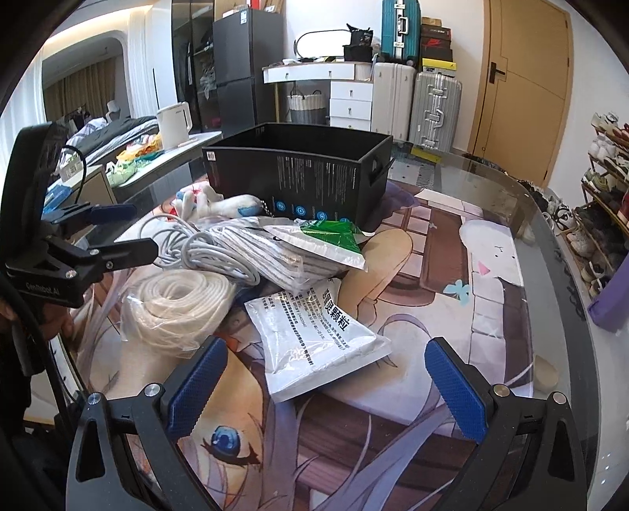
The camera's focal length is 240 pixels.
The distance from the surface at <236, 130> to the surface at <245, 302> is two thousand five hundred forty-two millimetres.
The distance from the camera to the surface at <200, 111> is two thousand eighty-two millimetres.
The scene depth at the surface at <245, 302> is one hundred sixty-four millimetres.
Of the surface at <277, 436> and the surface at <195, 197>, the lower depth value goes to the surface at <277, 436>.
The surface at <236, 130> sits two thousand forty-five millimetres from the camera.
